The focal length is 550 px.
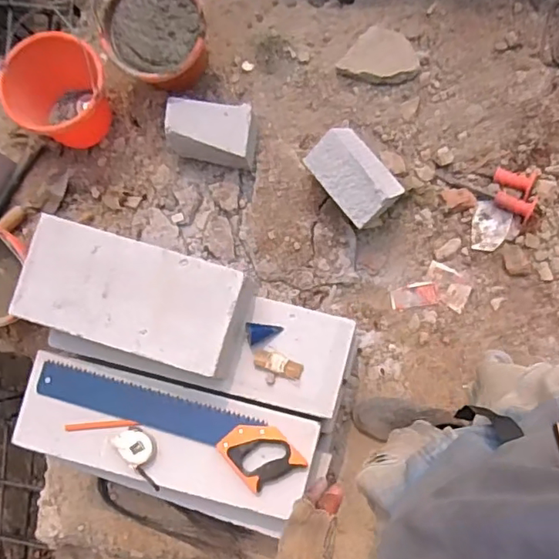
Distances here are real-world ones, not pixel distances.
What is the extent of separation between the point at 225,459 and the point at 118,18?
1030mm

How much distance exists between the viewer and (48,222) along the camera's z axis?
1.085 metres

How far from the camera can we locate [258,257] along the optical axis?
1.385m

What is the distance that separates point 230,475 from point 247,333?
278mm

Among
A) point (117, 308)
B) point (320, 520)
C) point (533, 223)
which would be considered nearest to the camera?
point (320, 520)

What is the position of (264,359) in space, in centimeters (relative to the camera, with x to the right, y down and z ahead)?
(-2.7, 16.1, 105.9)

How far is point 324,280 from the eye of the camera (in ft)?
4.432

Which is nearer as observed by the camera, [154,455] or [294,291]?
[154,455]

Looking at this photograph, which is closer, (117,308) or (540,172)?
(117,308)

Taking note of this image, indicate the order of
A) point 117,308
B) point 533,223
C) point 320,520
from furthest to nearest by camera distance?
point 533,223, point 117,308, point 320,520

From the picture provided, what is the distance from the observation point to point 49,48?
4.768 feet

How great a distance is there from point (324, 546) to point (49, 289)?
731 millimetres

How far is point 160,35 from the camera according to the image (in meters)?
1.358

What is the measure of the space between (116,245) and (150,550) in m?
0.793

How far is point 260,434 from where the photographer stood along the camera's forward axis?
1024 mm

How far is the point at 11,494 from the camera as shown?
2242mm

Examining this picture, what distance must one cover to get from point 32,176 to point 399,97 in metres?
0.938

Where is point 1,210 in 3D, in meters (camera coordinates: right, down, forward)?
(-0.693, -0.159, 1.473)

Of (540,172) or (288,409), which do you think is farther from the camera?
(540,172)

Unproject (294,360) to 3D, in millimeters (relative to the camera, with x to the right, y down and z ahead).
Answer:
(31, 162, 1052)

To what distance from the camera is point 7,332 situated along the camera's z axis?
4.918ft

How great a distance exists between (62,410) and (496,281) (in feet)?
3.331

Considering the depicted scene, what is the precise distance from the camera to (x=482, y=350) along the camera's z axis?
4.271 feet
